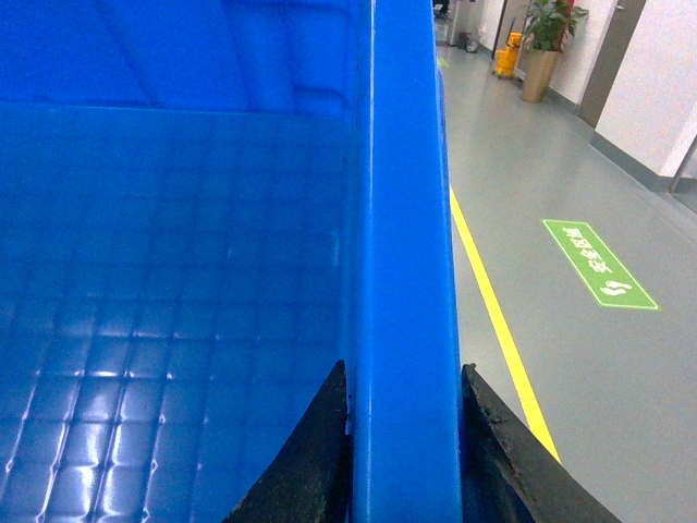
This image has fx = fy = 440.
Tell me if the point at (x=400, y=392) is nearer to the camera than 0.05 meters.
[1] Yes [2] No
2
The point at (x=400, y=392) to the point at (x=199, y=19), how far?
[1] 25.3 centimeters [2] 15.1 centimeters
1
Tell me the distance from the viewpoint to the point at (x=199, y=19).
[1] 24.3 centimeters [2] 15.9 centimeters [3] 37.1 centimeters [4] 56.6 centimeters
1
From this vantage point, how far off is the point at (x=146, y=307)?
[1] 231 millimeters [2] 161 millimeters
1
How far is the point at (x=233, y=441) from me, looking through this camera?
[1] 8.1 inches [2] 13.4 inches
1
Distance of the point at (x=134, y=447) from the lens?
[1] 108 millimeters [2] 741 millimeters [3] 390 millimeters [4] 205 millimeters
4
